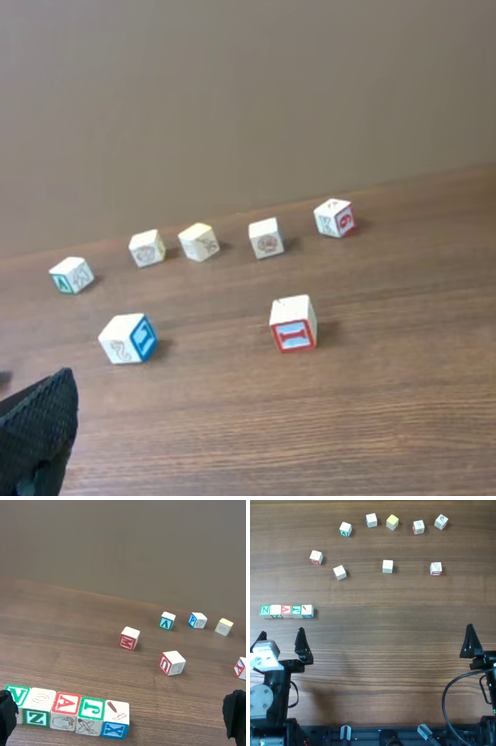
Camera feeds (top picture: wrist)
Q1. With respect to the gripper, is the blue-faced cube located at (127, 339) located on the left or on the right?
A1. Left

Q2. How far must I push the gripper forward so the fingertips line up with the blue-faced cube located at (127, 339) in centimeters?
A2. 25.6 cm

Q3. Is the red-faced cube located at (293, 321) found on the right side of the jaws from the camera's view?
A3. No

